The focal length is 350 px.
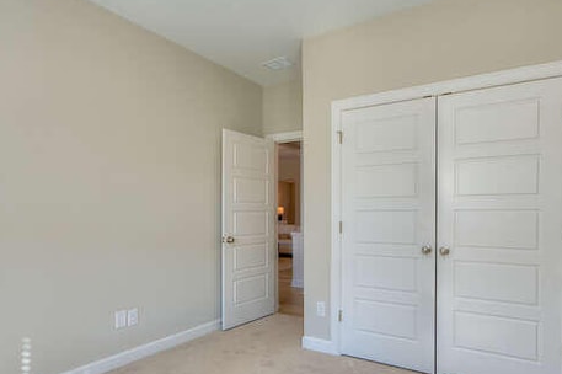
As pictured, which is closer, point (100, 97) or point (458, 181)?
point (458, 181)

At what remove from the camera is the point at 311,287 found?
3.12 m

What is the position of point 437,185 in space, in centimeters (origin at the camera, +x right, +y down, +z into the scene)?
(118, -1, 253)

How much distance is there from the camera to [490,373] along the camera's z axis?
2.24 meters

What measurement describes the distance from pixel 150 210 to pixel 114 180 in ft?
1.33

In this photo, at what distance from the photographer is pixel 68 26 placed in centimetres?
276

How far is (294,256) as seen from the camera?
6.12m

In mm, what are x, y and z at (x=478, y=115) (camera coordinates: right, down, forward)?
(1419, -511, 2409)

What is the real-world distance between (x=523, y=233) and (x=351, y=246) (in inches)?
50.2

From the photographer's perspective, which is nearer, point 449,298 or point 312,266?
point 449,298

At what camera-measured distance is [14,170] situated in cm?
243

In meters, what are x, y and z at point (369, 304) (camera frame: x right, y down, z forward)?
(0.75, 0.98, 2.80)

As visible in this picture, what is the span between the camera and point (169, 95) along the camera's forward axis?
344cm

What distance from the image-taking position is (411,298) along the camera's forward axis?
8.54 feet

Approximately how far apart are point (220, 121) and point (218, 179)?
636 millimetres

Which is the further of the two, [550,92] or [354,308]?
[354,308]

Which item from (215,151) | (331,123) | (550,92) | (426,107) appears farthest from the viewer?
(215,151)

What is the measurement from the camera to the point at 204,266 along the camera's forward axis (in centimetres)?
367

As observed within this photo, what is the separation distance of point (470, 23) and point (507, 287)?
1.89 m

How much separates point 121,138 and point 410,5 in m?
2.54

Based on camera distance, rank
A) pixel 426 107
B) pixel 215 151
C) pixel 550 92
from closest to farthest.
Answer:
1. pixel 550 92
2. pixel 426 107
3. pixel 215 151

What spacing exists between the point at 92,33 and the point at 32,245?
5.36ft

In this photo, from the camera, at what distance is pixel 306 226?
318cm
